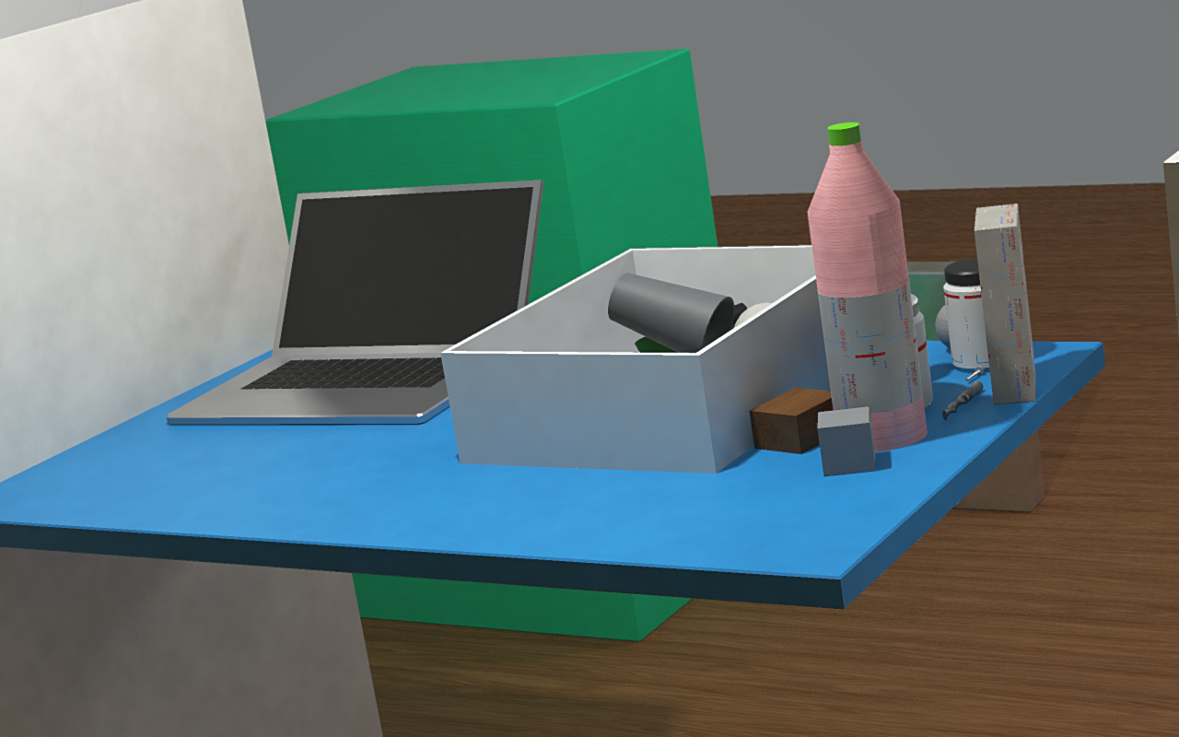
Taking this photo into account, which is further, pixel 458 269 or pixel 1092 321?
pixel 1092 321

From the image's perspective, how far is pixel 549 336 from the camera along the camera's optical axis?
2.578m

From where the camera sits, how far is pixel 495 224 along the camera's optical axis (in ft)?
9.388

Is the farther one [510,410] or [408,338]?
[408,338]

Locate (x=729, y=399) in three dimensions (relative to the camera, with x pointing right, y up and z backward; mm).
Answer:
(137, -30, -2312)

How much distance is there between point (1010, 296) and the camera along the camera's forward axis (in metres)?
2.327

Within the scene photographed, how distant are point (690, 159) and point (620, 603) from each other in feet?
2.675

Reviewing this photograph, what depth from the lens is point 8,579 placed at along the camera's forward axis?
265.2cm

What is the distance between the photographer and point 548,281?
4.036m

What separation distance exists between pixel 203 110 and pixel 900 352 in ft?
3.480

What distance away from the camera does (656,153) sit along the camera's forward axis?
4.201m

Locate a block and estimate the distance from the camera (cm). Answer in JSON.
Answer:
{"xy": [789, 420], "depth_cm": 230.2}

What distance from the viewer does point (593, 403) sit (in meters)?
2.336

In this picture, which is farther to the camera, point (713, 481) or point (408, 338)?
point (408, 338)

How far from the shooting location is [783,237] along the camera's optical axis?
7.016 metres

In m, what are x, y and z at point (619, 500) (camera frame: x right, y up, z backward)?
(0.029, -0.126, -2.255)

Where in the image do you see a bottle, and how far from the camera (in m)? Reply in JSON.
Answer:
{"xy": [866, 293], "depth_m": 2.235}

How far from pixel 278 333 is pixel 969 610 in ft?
5.276

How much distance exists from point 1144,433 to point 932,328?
636 mm
